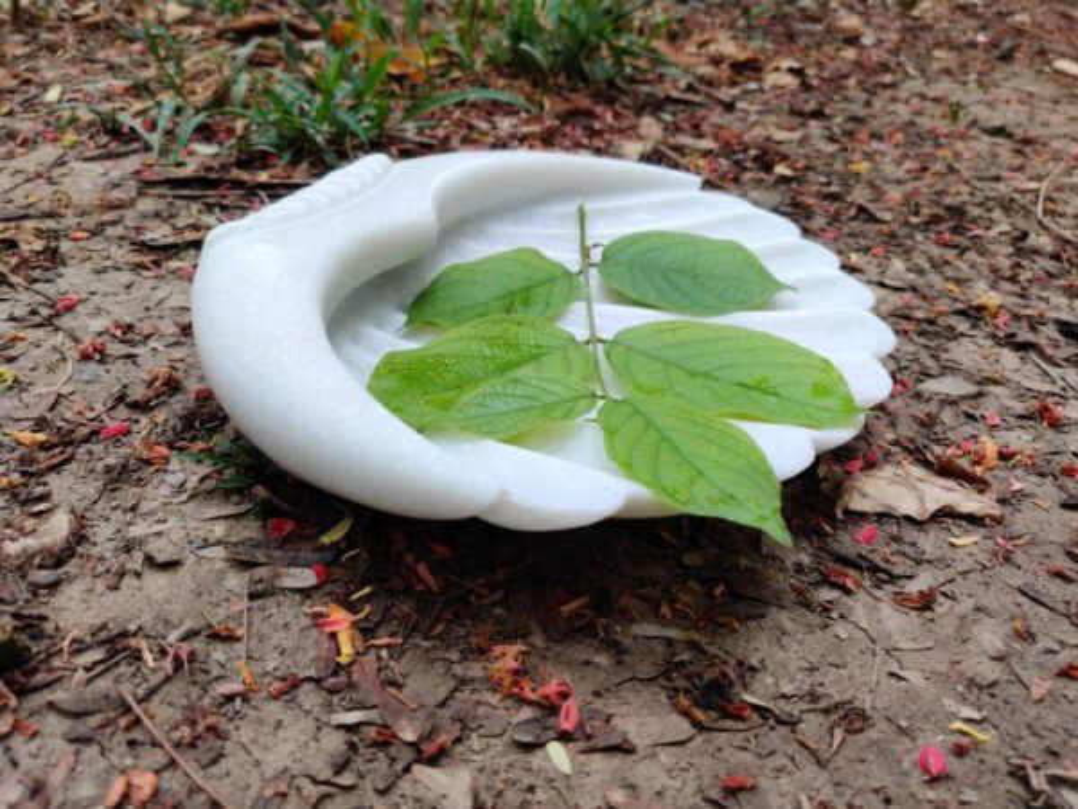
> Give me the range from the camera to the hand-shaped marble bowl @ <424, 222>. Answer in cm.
roughly 64cm
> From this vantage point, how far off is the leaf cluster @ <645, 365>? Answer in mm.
roughly 587mm
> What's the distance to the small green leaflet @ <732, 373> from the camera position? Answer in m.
roughly 0.58m
